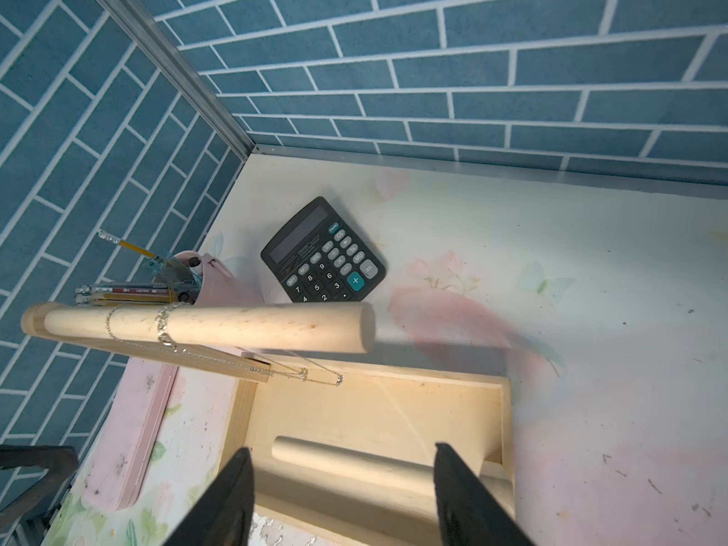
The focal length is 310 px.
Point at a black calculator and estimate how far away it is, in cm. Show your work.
Pixel: (323, 264)
Endpoints: (288, 294), (354, 232)
Size in pixels = √((354 − 288)² + (294 − 232)²) = 91 px
Real size ≈ 11.8 cm
Distance = focal length × real size / size in pixels = 310 × 11.8 / 91 = 40.2 cm
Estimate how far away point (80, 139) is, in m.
0.435
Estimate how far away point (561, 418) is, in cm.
27.4
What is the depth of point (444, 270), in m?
0.364
